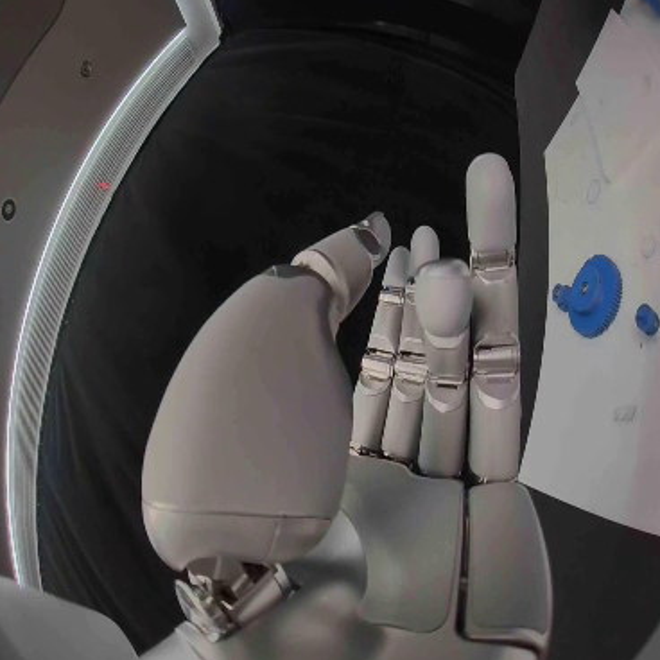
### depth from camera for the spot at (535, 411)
Looks like 20.4 cm.

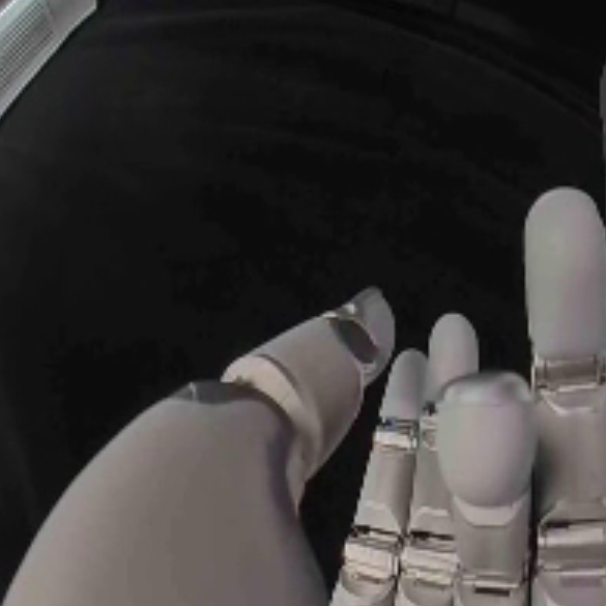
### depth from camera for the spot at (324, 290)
Looks like 67.5 cm.

